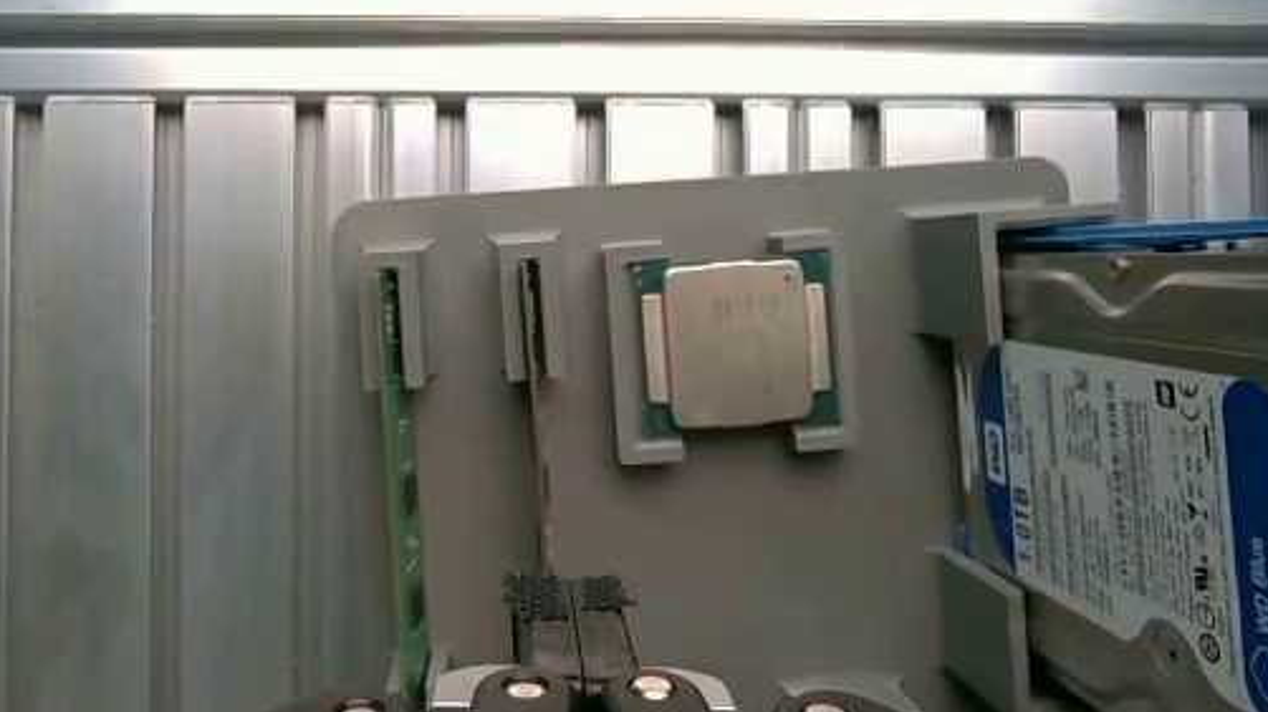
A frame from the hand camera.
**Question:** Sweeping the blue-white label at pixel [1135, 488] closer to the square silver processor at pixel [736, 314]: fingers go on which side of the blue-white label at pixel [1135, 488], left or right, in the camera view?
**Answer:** right

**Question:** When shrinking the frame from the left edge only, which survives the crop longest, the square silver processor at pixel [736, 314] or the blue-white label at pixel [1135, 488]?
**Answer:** the blue-white label

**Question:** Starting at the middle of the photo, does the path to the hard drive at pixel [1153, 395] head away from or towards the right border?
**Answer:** towards

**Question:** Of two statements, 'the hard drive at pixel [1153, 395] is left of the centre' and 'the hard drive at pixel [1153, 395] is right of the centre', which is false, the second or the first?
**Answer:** the first

